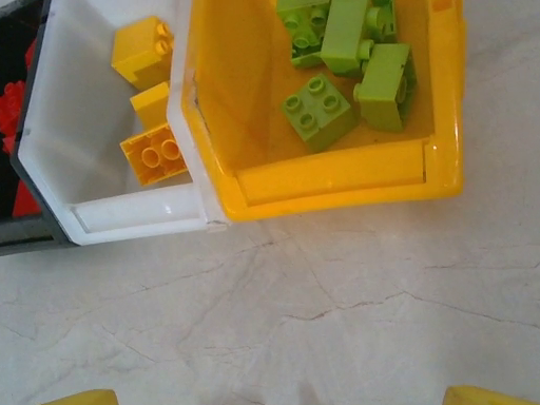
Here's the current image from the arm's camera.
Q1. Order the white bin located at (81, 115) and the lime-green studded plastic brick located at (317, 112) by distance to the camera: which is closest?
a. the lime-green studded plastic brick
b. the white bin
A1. a. the lime-green studded plastic brick

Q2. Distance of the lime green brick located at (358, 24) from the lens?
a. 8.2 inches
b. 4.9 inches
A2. a. 8.2 inches

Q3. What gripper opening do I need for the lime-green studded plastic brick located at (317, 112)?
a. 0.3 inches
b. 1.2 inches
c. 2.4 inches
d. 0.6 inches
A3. b. 1.2 inches

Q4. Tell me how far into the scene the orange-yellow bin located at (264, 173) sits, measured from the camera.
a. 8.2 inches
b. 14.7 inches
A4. a. 8.2 inches

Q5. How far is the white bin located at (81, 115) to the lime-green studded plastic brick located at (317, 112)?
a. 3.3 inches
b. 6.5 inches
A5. b. 6.5 inches

